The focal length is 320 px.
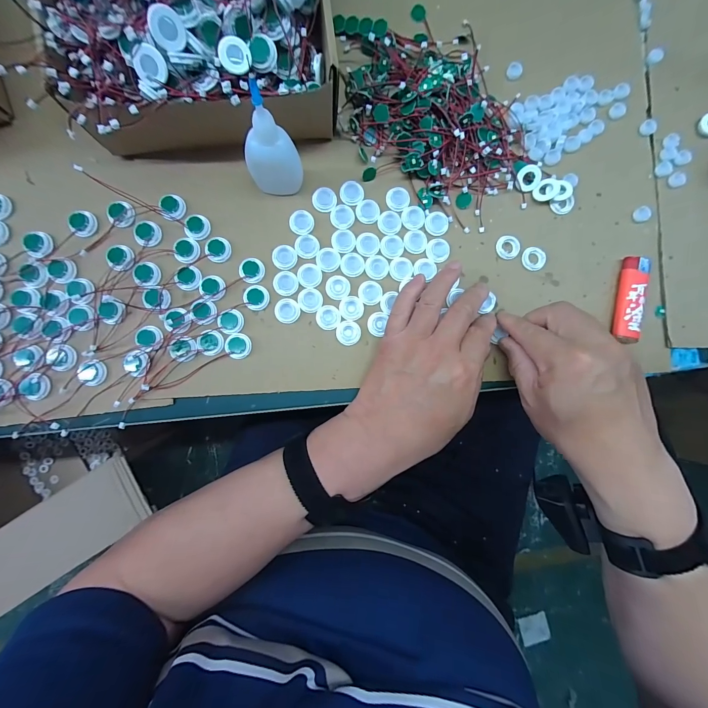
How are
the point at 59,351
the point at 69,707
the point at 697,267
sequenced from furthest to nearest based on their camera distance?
the point at 697,267
the point at 59,351
the point at 69,707

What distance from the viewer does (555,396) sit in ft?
0.78

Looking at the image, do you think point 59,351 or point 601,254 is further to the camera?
point 601,254

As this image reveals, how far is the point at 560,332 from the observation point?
0.26 metres

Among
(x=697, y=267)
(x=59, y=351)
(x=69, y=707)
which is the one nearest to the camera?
(x=69, y=707)

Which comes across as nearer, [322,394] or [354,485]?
[354,485]

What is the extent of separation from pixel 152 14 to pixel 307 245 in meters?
0.17

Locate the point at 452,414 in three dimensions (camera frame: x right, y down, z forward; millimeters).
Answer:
(78, 48, 254)

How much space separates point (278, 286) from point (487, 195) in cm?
22.2

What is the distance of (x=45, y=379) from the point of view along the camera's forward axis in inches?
10.85

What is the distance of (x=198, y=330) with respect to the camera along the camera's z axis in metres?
0.29

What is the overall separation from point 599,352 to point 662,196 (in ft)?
0.76

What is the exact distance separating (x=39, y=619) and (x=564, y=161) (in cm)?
55.7

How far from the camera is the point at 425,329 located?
26.8cm

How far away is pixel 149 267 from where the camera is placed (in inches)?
11.19

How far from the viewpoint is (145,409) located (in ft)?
0.95

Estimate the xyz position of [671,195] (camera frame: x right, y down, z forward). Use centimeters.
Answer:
(31.9, -15.9, 32.3)

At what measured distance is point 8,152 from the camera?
11.39 inches

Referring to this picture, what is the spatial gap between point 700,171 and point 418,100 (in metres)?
0.29

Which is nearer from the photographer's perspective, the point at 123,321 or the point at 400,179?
the point at 123,321

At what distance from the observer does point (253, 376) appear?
0.30 m

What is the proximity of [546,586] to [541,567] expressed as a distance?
56 mm

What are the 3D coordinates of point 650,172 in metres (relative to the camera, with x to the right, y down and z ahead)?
(0.303, -0.185, 0.329)
